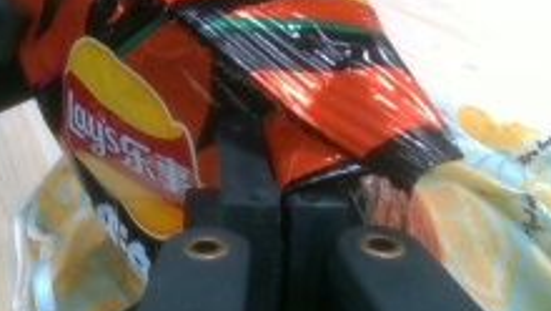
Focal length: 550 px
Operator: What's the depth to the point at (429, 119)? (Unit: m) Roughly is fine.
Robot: Its depth is about 0.10 m.
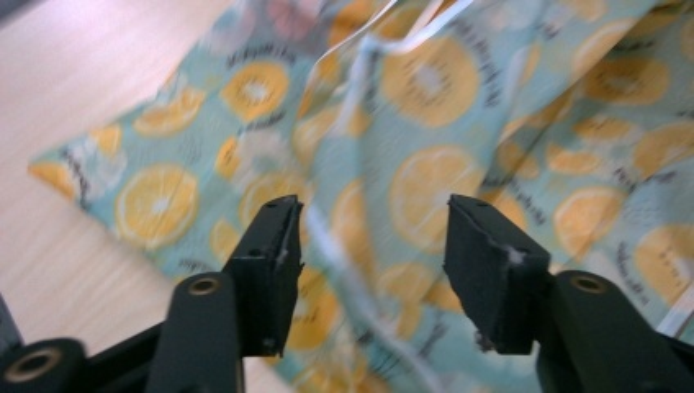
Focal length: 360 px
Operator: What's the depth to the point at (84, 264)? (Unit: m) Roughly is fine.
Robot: Its depth is about 0.24 m.
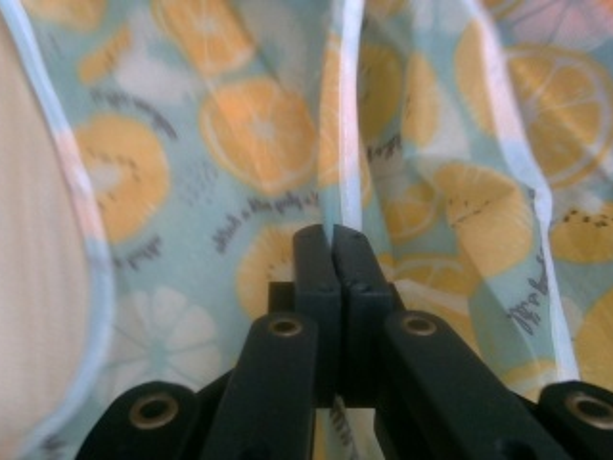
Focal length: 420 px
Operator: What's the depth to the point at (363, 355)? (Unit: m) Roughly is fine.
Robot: Its depth is about 0.08 m.
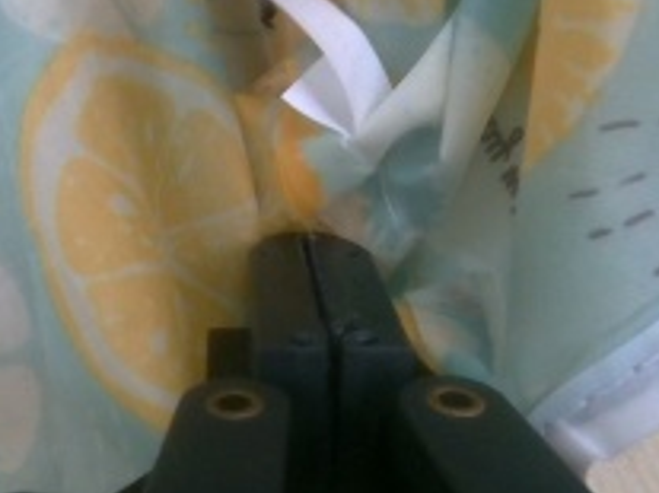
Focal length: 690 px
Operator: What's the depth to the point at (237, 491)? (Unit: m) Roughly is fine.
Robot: Its depth is about 0.06 m.
